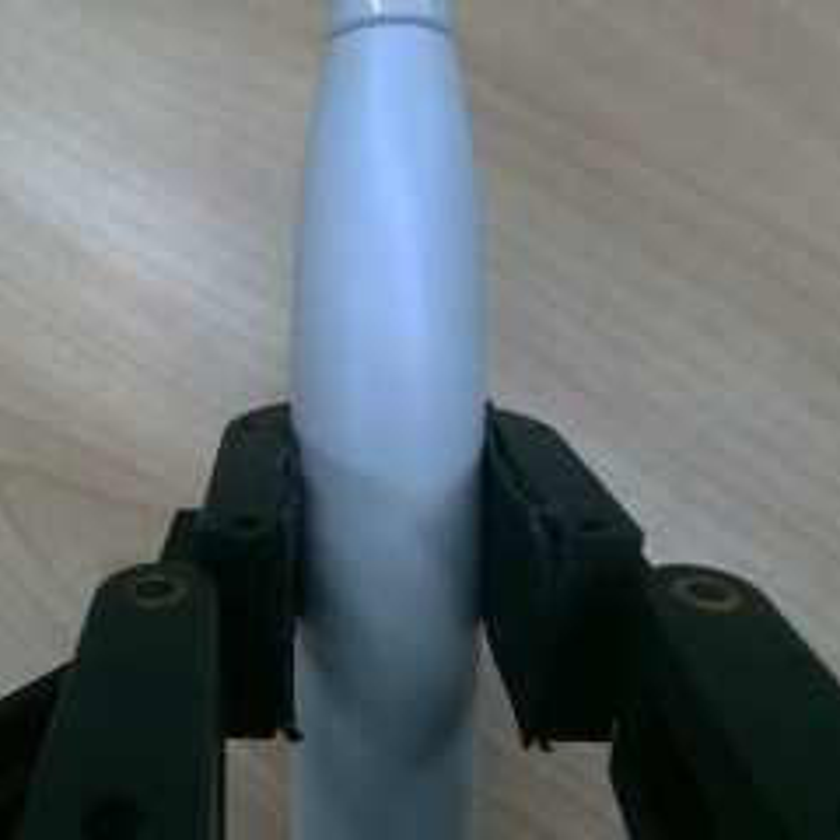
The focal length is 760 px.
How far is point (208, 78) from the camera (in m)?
0.154
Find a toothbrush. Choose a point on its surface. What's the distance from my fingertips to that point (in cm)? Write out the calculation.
Where the fingertips would meet: pixel (377, 463), depth ≈ 11.2 cm
Toothbrush: pixel (383, 351), depth ≈ 8.9 cm
Forward = object depth - fingertip depth = 8.9 - 11.2 = -2.3 cm
Right of the fingertips ≈ -0.1 cm
Down from the fingertips ≈ -1.4 cm
Distance = √(forward² + right² + down²) = √((-2.3)² + (-0.1)² + (-1.4)²) = 2.7 cm
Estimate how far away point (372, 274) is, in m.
0.089
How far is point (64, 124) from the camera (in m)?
0.153
